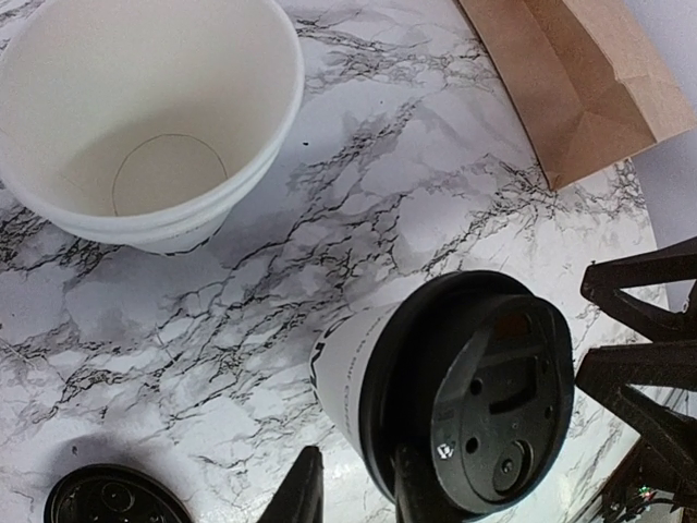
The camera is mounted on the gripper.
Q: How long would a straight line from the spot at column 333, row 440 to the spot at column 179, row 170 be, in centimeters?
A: 17.6
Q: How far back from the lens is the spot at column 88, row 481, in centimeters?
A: 13.4
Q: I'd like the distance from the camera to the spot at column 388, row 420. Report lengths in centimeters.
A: 9.6
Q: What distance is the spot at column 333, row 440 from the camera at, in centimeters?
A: 20.5
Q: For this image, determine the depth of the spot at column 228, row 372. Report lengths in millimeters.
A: 188
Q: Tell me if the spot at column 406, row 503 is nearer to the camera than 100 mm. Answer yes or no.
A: yes
